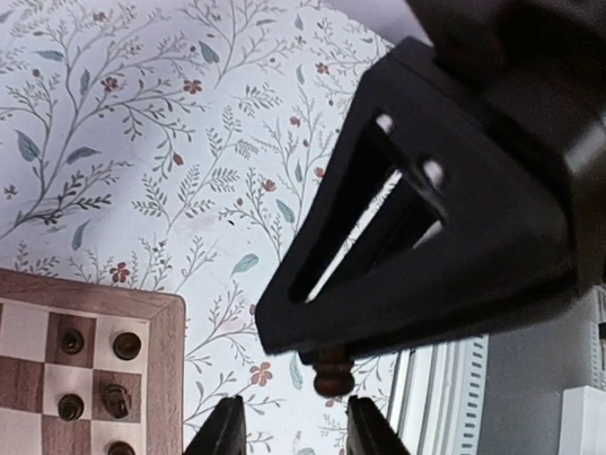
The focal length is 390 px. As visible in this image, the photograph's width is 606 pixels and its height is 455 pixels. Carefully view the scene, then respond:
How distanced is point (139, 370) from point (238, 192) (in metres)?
0.161

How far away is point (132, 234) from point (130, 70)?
153 mm

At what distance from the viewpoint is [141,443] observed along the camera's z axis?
0.620 ft

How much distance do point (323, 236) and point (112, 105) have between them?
0.857 feet

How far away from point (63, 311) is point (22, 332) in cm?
3.0

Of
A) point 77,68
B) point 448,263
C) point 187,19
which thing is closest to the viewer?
point 448,263

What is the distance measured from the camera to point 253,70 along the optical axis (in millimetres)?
365

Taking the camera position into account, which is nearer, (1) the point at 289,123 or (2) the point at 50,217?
(2) the point at 50,217

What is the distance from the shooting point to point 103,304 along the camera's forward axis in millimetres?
208

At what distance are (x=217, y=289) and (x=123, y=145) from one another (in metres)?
0.134

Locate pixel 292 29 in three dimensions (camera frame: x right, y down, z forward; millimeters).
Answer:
(-11, -235, 418)

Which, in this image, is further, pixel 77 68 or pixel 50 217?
pixel 77 68

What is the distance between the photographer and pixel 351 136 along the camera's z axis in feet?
0.317

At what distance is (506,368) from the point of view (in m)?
0.389

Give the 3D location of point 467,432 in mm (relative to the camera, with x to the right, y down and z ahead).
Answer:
(168, 210, 331)

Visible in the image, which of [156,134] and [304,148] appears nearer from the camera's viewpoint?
[156,134]

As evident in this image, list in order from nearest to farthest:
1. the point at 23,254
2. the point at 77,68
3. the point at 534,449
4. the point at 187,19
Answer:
the point at 23,254
the point at 77,68
the point at 187,19
the point at 534,449

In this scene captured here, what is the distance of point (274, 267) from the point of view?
0.301m

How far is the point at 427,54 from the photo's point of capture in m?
0.084

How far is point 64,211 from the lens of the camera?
0.235 metres

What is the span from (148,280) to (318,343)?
0.193 meters

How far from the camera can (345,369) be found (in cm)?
9.9

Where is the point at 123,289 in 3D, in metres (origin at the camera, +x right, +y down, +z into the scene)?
(-0.110, 0.039, 0.217)
